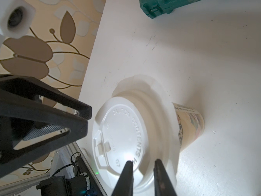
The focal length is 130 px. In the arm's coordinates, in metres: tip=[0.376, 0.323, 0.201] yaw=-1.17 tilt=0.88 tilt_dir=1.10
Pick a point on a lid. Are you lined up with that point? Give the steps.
Lid: at (123, 132)
Where the gripper would land if lowered straight down: (146, 165)
Offset right in the picture ≈ -0.024 m
Offset up in the picture ≈ 0.021 m
Picture right, in the arm's axes = (cos(yaw), sin(yaw)) = (cos(-1.17), sin(-1.17)) = (0.390, -0.921)
Picture up, in the arm's axes = (-sin(yaw), cos(yaw)) = (0.921, 0.390)
Move = offset right * picture right + offset up * picture up = -0.024 * (0.390, -0.921) + 0.021 * (0.921, 0.390) = (0.010, 0.030) m
Goal = tip + move = (0.376, 0.323) + (0.010, 0.030) = (0.386, 0.353) m
Distance to move = sqrt(0.010^2 + 0.030^2) = 0.032 m
Lined up (within 0.02 m)? 0.032 >= 0.02, so no
